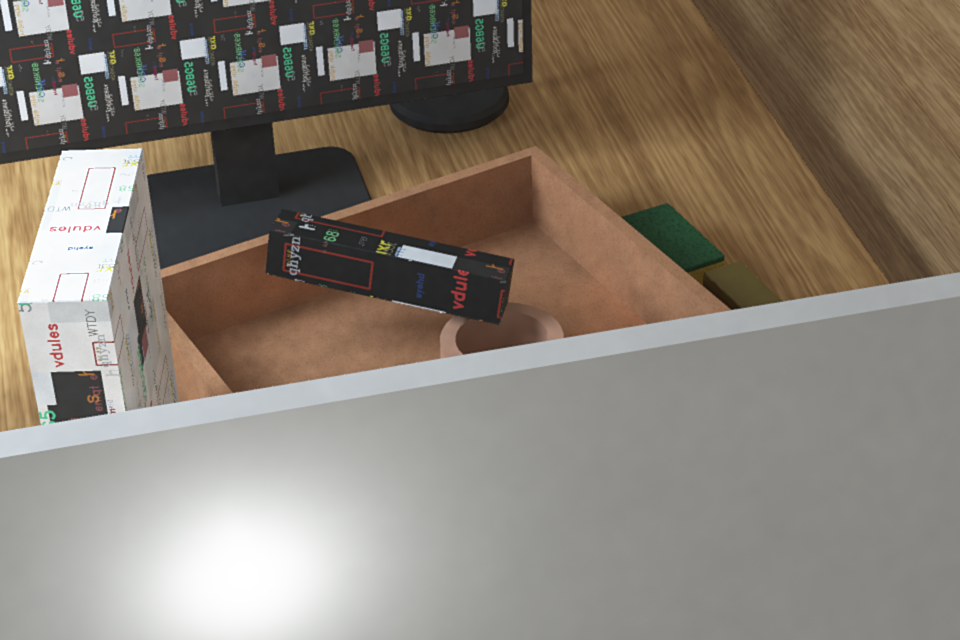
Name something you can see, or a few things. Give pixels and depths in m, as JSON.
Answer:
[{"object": "monitor", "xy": [238, 91], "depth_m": 1.914}]

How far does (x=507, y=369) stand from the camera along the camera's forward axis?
1053mm

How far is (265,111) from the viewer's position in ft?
6.341

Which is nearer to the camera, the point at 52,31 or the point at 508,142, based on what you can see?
the point at 52,31

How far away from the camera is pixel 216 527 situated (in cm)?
106.4

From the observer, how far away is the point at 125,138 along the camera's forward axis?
1.913 meters

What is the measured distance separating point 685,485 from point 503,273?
2.067 ft

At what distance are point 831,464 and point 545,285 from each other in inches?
30.01

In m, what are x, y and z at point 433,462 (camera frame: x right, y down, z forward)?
(-0.023, 0.072, 1.073)

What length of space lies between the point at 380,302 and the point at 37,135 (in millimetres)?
339

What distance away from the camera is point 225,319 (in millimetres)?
1839

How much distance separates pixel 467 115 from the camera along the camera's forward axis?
2097 mm

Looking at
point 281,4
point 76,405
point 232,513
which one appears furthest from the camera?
point 281,4

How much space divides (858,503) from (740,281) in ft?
2.120

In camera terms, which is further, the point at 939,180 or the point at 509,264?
the point at 939,180

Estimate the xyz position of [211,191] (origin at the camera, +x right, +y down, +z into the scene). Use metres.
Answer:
(-0.253, -0.121, 2.012)

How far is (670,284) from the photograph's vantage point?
5.810ft

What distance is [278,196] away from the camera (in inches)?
78.70
